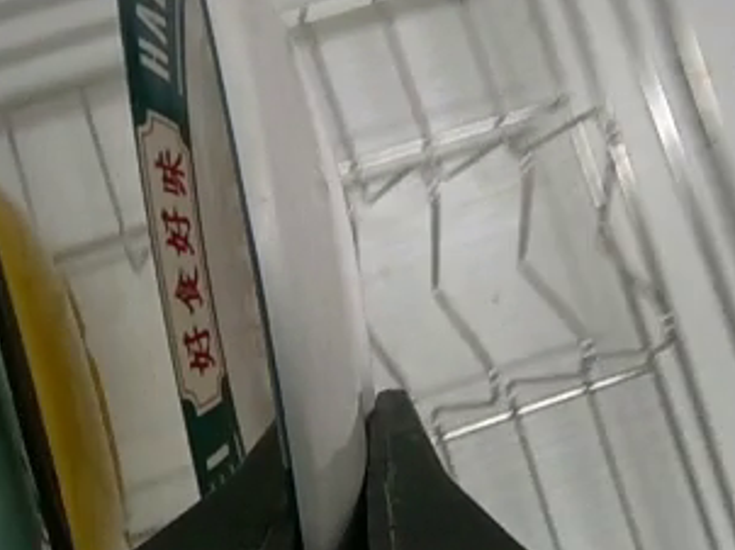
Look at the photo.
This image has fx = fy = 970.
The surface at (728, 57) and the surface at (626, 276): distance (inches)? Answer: 4.0 inches
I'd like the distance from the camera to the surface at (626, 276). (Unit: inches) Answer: 15.2 inches
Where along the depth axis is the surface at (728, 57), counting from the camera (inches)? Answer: 15.5 inches
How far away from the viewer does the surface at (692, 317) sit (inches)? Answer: 15.2 inches
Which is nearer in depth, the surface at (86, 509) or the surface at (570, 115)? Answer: the surface at (86, 509)
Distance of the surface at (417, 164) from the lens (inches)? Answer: 15.1 inches
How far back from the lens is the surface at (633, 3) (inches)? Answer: 15.4 inches
